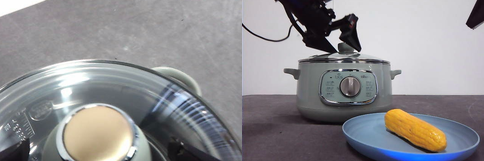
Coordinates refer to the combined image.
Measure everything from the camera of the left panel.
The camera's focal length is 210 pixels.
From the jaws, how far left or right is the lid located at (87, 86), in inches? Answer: The lateral offset of the lid located at (87, 86) from the gripper fingertips is 0.5 inches left.
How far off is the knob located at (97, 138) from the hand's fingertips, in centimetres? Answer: Right now, the knob located at (97, 138) is 1.6 centimetres from the gripper tips.
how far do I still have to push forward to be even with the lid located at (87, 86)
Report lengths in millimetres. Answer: Along where the gripper points, the separation between its tips and the lid located at (87, 86) is 110 millimetres.
